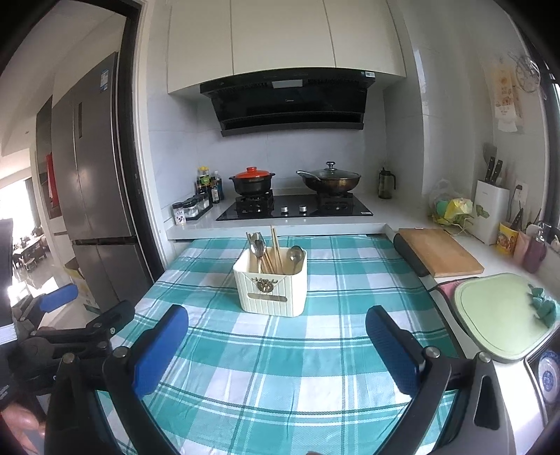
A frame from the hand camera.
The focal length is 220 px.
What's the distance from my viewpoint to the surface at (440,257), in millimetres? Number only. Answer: 515
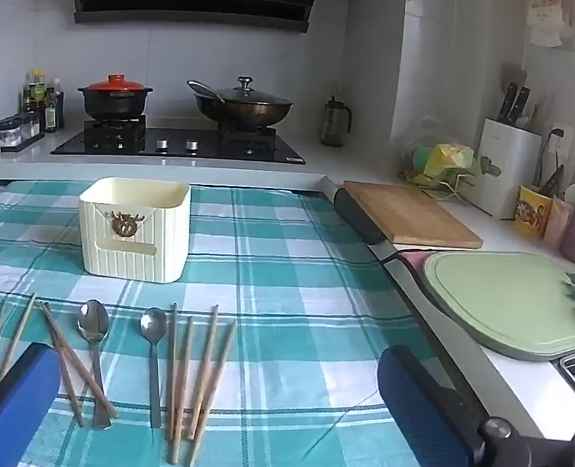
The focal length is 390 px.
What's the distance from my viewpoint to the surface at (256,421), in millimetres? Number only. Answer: 365
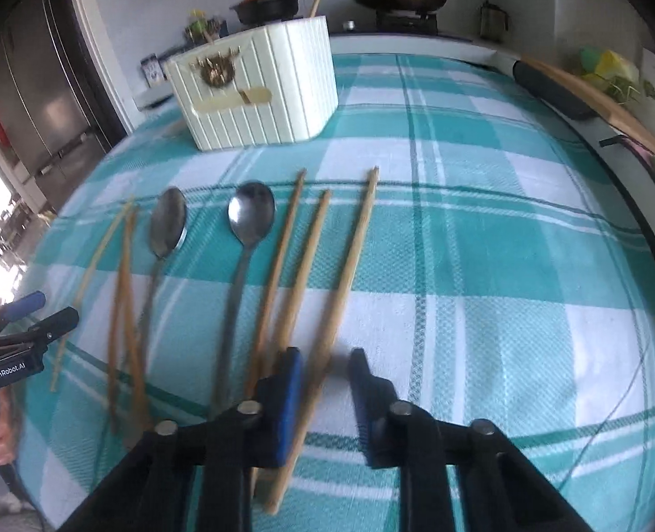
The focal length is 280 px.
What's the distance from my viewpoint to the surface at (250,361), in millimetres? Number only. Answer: 131
